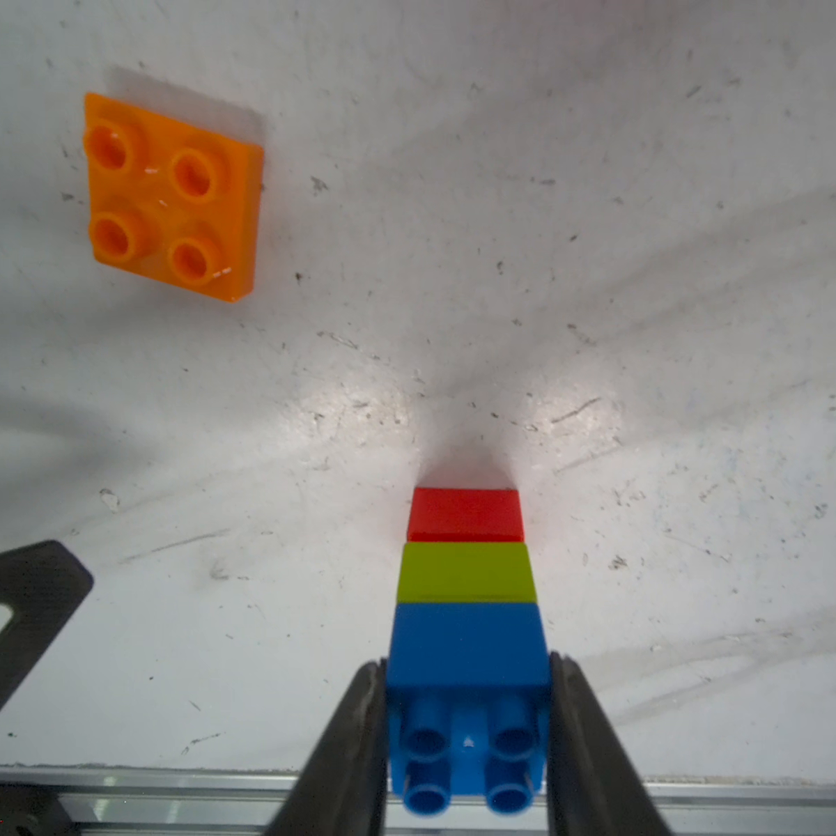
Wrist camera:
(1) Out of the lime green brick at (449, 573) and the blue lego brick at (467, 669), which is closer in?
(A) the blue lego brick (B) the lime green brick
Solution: A
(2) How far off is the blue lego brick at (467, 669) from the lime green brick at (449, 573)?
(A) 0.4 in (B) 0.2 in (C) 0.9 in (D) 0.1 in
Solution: C
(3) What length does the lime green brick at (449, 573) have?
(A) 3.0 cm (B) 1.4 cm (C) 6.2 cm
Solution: A
